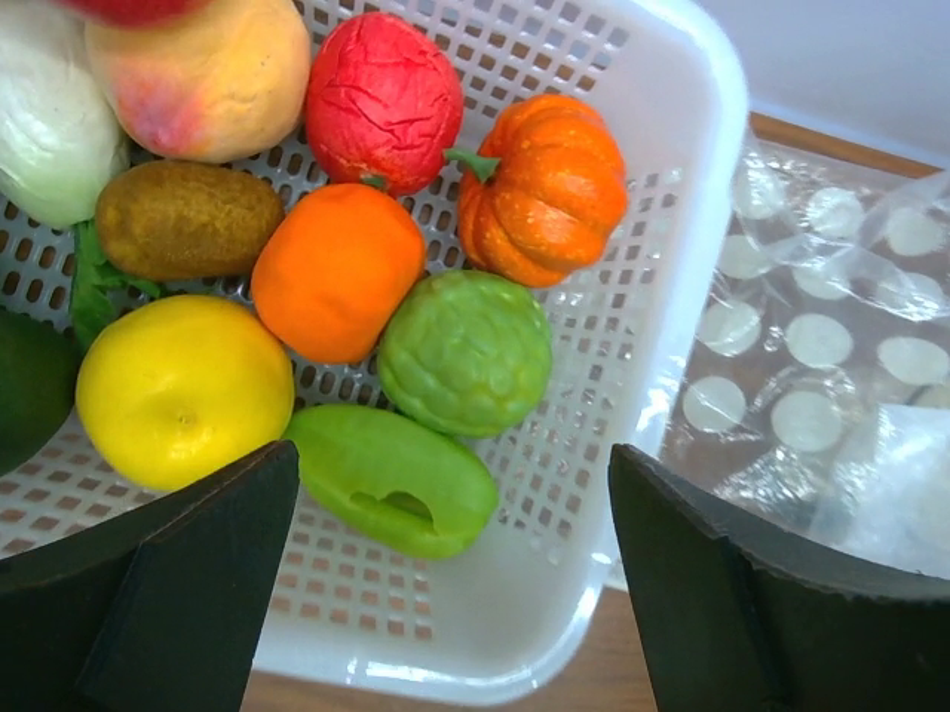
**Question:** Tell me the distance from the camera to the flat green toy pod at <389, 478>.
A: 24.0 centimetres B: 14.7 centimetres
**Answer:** A

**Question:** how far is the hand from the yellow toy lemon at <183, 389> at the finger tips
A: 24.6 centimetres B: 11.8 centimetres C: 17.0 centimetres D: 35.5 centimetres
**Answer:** B

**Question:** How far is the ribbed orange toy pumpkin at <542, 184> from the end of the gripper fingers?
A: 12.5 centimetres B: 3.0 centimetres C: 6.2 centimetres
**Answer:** A

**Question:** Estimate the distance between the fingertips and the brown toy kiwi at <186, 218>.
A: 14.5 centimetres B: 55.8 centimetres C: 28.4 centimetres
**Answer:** A

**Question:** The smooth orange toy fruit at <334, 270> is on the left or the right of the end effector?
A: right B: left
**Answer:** B

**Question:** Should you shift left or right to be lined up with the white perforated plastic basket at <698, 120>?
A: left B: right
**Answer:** B

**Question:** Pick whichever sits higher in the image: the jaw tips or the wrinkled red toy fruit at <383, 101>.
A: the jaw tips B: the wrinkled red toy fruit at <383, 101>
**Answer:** B

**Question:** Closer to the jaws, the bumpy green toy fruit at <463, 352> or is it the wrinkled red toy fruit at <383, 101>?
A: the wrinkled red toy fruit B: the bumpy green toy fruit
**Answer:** B

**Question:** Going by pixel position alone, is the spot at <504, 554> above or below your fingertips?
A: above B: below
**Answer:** B

